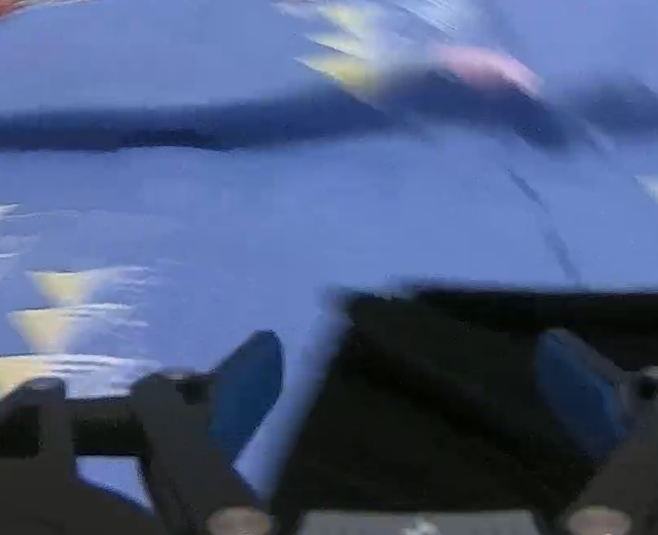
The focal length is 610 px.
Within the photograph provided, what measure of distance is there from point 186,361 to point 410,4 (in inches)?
14.86

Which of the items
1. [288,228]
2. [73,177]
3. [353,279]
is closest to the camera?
[353,279]

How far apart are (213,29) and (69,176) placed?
0.586 feet

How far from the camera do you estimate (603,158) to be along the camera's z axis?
1.531 feet

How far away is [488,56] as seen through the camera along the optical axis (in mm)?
467

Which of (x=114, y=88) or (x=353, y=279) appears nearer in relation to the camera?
(x=353, y=279)

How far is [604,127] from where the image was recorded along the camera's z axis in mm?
480

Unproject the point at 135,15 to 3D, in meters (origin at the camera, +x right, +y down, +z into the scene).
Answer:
(-0.187, -0.227, 0.512)

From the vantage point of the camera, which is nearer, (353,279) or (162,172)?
(353,279)

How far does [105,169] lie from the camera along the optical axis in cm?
44.8

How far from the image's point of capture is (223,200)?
41.6 centimetres

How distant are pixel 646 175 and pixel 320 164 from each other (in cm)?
26.4

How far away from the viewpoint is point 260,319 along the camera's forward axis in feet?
1.07

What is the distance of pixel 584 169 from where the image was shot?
453 mm

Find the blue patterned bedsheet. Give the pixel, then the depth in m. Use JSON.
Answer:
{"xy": [158, 202], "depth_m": 0.411}

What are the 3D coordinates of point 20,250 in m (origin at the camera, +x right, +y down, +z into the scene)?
(-0.205, -0.006, 0.366)

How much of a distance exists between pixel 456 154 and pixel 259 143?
0.516 ft

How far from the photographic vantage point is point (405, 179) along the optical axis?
0.44m
